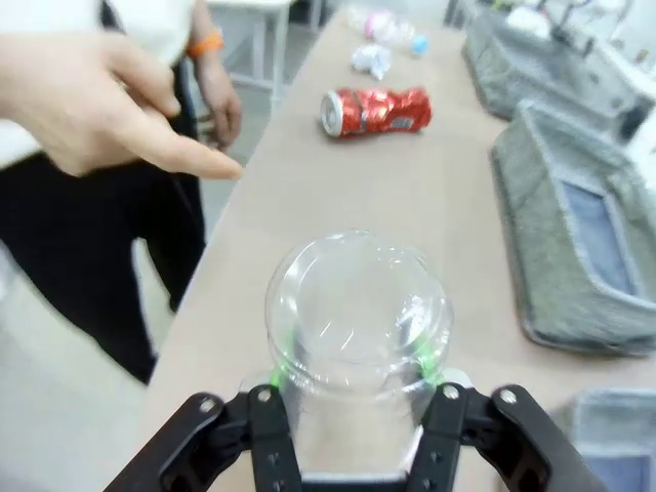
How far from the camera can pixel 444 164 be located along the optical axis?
0.413m

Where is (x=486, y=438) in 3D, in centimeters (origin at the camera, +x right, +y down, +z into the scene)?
(4.9, 5.8, 10.0)

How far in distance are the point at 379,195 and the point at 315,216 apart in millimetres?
73

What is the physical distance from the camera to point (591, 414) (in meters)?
0.245

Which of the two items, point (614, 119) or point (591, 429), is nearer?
point (591, 429)

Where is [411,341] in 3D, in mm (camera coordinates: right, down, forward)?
(24, 27, 107)

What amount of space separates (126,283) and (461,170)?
1.650ft

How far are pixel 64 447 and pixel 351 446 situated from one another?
4.002 ft

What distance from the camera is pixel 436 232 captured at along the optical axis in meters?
0.352

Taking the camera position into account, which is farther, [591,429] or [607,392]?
[591,429]

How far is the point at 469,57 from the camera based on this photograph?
582 mm

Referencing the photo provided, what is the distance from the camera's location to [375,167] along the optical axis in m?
0.390

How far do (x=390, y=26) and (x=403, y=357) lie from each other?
63.9cm

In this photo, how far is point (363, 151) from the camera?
1.323ft

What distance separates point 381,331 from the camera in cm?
10.9

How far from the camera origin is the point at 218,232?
0.316 meters

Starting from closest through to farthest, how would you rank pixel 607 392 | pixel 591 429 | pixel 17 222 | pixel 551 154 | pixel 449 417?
pixel 449 417
pixel 607 392
pixel 591 429
pixel 17 222
pixel 551 154

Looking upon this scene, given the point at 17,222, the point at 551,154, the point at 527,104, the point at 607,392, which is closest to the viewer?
the point at 607,392

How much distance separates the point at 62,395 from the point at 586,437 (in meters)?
1.314

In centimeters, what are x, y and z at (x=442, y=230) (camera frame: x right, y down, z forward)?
(10.9, -2.2, 35.4)

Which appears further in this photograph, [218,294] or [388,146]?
[388,146]

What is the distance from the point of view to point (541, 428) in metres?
0.083

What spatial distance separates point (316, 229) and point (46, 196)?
27.8 cm
